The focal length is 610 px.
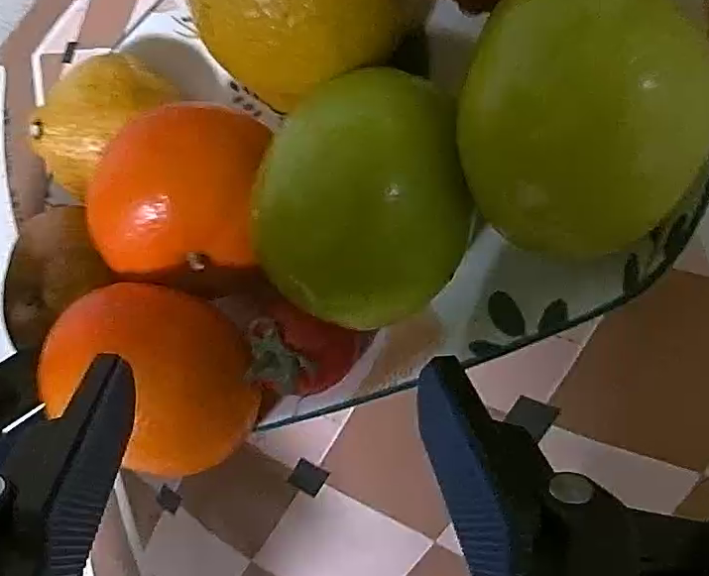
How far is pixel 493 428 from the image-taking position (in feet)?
0.32

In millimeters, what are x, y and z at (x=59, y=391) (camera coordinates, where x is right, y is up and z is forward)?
(-77, -29, 147)

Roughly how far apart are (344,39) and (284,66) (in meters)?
0.02

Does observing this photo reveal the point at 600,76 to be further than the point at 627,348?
No

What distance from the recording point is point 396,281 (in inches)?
5.25

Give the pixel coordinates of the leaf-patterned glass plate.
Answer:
[527, 306]

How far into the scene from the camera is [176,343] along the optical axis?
0.489 feet

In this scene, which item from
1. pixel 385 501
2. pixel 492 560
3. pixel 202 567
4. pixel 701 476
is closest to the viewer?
pixel 492 560

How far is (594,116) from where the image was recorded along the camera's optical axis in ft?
0.31

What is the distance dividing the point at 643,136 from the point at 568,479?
5.7 centimetres

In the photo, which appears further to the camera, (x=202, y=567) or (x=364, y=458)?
(x=202, y=567)

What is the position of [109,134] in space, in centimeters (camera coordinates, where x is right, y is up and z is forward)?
(-7.9, 4.9, 18.4)

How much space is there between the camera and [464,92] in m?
0.11

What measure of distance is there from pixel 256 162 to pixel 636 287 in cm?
10.1

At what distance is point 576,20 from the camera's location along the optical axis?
93 millimetres

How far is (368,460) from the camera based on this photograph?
0.645ft

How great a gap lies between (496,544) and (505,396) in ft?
0.31

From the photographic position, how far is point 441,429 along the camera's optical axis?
0.11 metres
